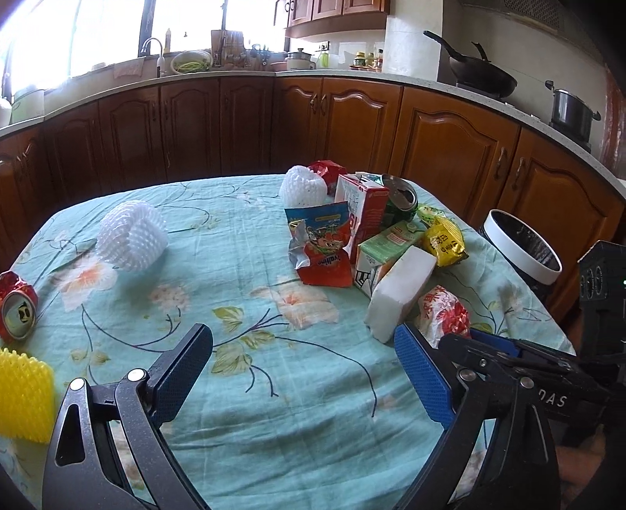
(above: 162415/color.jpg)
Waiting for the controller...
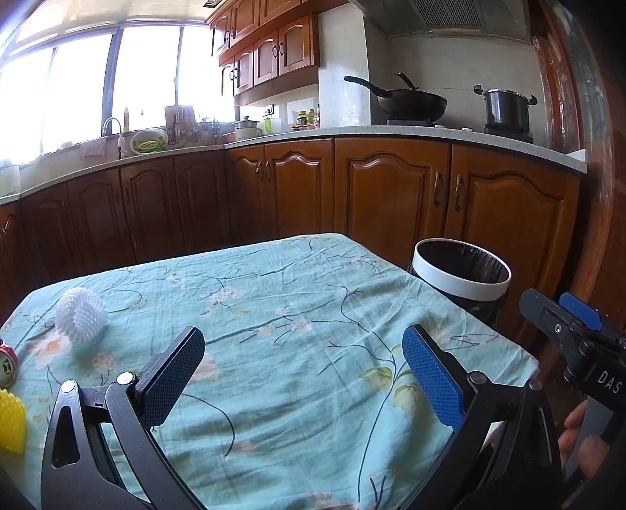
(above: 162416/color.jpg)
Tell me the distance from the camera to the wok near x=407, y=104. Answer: about 74.4 cm
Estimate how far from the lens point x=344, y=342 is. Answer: about 24.8 cm
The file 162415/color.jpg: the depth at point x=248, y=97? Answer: about 118.7 cm
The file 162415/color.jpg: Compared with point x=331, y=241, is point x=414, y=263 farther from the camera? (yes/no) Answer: no
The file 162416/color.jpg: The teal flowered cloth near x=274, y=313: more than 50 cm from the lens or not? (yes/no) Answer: no
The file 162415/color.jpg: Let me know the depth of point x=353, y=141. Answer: about 96.1 cm
